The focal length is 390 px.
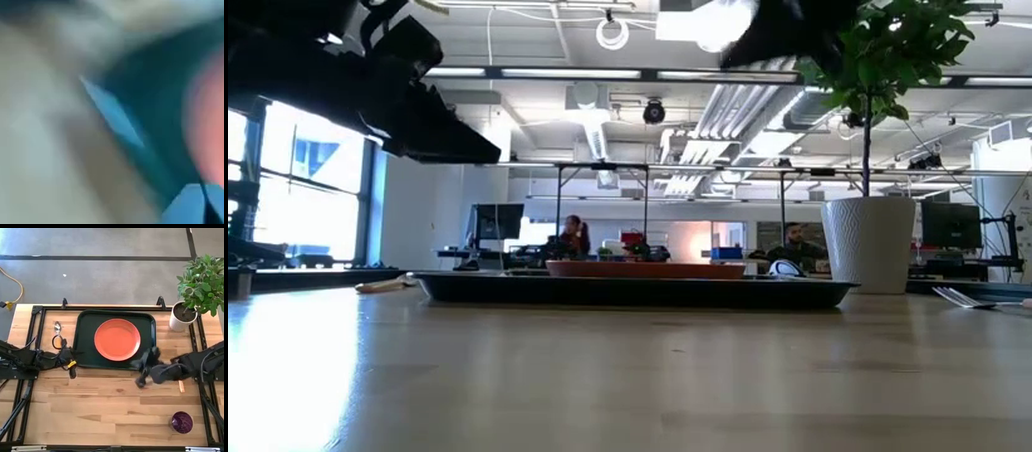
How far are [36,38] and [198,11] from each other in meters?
0.209

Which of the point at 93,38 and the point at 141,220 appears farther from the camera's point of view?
the point at 93,38

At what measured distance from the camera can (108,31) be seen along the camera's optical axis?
495 millimetres

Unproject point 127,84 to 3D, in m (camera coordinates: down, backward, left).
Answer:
(-0.030, -0.426, -0.018)

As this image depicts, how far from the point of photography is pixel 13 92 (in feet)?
1.499

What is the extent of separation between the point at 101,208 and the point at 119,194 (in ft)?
0.065

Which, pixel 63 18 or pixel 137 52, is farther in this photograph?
pixel 63 18

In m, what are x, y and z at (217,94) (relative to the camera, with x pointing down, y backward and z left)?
(-0.018, -0.385, -0.108)

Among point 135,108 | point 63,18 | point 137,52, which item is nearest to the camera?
point 135,108

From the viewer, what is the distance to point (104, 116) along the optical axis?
40.2 centimetres

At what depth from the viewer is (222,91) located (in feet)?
1.266

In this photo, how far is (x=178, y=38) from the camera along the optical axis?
459 mm

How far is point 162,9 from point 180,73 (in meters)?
0.123

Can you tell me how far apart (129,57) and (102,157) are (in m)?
0.139

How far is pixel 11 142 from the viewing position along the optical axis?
0.406m

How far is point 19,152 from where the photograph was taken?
15.61 inches

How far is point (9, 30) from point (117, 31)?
150mm

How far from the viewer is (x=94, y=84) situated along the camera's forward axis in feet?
1.433

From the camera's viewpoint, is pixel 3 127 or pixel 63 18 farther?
pixel 63 18

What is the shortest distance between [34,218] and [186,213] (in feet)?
0.926

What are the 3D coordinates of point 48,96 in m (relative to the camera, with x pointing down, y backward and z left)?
(-0.017, -0.441, 0.068)

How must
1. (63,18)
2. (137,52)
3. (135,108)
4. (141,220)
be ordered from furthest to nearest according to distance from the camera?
1. (63,18)
2. (137,52)
3. (135,108)
4. (141,220)

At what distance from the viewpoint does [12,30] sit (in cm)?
53.8
